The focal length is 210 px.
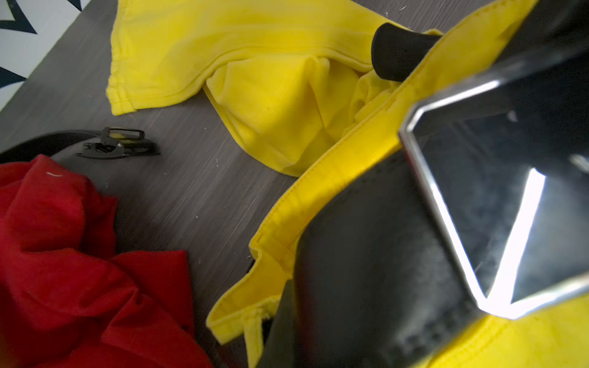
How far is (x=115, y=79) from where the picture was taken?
0.259 m

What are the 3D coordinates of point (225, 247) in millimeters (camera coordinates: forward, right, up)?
(211, -77, -67)

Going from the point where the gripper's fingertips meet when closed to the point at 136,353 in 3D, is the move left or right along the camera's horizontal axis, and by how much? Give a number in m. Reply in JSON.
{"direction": "left", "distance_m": 0.108}

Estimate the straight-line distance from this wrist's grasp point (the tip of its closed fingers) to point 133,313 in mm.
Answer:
139

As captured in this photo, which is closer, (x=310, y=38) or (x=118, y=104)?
(x=310, y=38)

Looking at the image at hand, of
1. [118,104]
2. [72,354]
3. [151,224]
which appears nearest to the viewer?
[72,354]

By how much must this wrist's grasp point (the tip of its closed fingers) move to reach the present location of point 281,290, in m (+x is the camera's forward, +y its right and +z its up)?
(0.016, -0.010, -0.007)

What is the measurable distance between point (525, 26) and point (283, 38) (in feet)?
0.568

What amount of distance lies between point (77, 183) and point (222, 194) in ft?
0.400

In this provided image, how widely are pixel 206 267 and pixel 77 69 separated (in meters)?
0.318

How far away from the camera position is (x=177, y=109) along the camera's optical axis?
24.6cm

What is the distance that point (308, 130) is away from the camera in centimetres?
19.3

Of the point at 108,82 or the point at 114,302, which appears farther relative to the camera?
the point at 108,82

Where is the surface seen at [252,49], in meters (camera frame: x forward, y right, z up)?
(0.193, -0.044, 0.112)

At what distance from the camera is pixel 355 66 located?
0.607 feet

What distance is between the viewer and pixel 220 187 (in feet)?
0.729

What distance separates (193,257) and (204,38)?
0.704ft

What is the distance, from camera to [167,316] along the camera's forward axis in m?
0.164

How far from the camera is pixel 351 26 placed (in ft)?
0.622

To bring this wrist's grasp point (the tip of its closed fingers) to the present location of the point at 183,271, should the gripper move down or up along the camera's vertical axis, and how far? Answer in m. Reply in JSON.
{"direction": "down", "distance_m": 0.036}

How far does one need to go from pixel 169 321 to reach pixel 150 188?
0.137 metres

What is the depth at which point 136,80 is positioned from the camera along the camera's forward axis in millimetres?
251

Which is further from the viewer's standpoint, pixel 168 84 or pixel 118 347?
pixel 168 84

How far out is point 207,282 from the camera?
208 millimetres

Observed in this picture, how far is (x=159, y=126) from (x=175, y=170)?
59mm

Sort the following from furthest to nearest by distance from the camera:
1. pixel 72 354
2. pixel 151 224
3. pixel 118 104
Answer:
1. pixel 118 104
2. pixel 151 224
3. pixel 72 354

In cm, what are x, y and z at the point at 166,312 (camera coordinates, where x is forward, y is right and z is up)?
(17.1, -11.1, -10.5)
